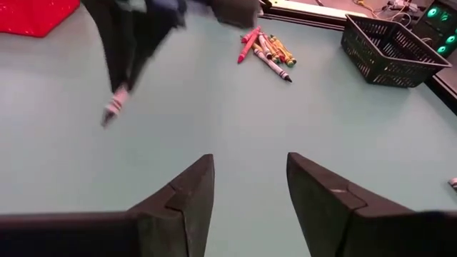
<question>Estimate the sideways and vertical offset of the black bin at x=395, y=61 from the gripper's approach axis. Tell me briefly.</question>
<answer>Move 23.1 centimetres to the right and 3.0 centimetres up.</answer>
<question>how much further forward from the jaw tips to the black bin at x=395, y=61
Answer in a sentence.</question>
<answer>The black bin at x=395, y=61 lies ahead of the gripper tips, along the gripper axis, by 25.2 centimetres.</answer>
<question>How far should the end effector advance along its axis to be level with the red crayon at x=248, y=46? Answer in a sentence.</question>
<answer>In the gripper's forward direction, the gap from the tips to the red crayon at x=248, y=46 measures 31.0 centimetres.</answer>
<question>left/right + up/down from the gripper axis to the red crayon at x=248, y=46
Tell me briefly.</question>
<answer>Go 2.1 centimetres to the right and 4.8 centimetres up.</answer>
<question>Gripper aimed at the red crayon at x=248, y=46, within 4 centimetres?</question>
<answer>no</answer>
